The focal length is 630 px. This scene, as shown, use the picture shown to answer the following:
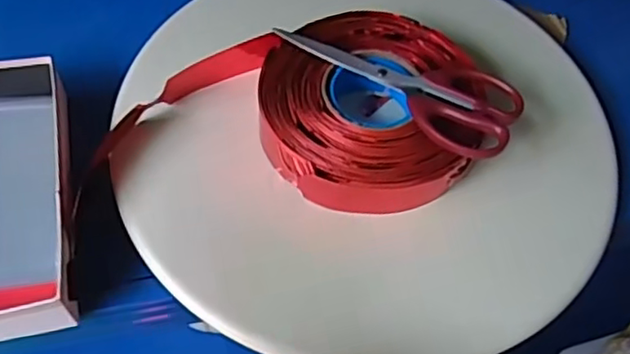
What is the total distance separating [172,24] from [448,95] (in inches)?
10.73

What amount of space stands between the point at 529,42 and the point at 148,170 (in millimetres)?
364

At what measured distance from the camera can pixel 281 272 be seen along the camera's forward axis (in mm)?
487

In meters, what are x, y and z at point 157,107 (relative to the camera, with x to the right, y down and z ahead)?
(-0.130, -0.058, 0.524)

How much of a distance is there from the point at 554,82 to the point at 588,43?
11.47 inches

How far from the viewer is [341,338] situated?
45.7cm

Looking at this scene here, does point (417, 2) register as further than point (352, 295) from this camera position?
Yes

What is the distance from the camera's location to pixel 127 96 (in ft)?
1.79

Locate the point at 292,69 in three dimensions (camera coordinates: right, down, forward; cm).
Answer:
(-1.8, -8.5, 50.5)

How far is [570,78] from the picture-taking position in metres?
0.57

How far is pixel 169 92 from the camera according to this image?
0.53 m

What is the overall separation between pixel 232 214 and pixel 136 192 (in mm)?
75

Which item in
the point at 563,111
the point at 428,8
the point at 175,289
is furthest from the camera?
the point at 428,8

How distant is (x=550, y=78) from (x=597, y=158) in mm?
89

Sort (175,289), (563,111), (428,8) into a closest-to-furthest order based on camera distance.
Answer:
1. (175,289)
2. (563,111)
3. (428,8)

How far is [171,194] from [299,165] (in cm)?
10.2

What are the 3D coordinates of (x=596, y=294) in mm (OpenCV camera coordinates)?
(384, 161, 869)

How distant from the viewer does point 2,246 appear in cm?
46.6

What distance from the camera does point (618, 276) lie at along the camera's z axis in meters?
0.85

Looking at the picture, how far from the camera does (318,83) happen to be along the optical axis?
1.632 feet

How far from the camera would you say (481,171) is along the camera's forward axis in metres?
0.52

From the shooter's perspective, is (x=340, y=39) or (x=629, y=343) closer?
(x=340, y=39)

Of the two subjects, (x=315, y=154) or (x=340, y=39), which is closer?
(x=315, y=154)
